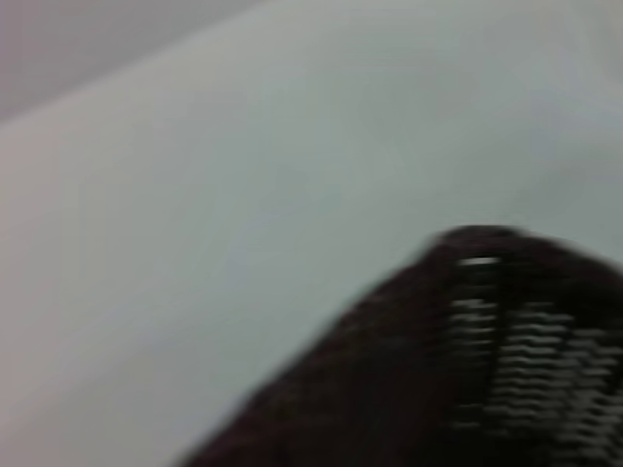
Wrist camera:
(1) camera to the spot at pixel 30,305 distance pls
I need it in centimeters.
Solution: 41.7 centimeters
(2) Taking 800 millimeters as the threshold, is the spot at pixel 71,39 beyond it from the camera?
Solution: no
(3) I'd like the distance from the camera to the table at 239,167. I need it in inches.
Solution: 19.6 inches
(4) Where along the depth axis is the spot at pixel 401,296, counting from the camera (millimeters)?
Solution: 334 millimeters
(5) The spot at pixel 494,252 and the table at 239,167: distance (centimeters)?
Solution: 19.7 centimeters
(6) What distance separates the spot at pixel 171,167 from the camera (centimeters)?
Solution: 49.2 centimeters
